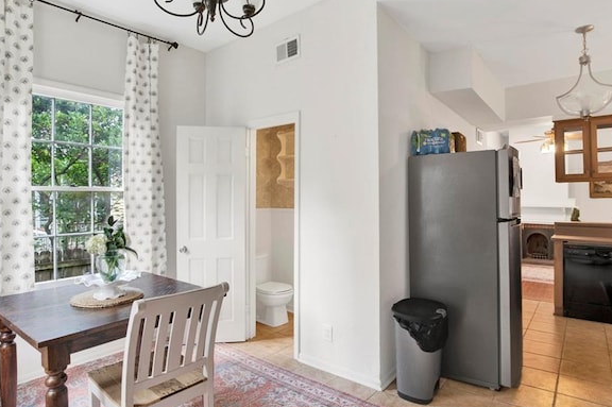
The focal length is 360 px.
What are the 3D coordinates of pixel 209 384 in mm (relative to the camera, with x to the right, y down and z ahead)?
(-508, 958, 1932)

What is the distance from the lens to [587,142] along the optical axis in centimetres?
442

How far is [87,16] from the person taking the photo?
10.4 feet

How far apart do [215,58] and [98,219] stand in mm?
2031

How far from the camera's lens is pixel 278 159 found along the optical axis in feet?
14.5

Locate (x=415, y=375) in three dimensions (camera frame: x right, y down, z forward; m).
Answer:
(0.74, 1.16, 2.43)

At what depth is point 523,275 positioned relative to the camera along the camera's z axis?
6.49 m

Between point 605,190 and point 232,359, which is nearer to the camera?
point 232,359

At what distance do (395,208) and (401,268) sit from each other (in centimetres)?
49

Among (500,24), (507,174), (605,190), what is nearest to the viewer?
(507,174)

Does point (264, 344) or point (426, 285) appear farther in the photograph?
point (264, 344)

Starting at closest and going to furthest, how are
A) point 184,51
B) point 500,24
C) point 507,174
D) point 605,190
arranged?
point 507,174
point 500,24
point 184,51
point 605,190

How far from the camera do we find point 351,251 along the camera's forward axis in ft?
9.15

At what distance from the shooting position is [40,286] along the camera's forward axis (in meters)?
2.96

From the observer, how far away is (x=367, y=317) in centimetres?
269

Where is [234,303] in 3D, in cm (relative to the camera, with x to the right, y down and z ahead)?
(-69, 96, 352)

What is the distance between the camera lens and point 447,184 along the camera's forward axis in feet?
9.20

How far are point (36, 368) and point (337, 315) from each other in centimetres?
237

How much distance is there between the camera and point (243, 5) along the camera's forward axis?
1.88 m

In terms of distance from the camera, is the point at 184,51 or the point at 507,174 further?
the point at 184,51

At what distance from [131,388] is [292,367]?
1.59 m

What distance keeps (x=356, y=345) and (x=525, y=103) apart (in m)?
3.81

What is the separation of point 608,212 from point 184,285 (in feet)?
19.9
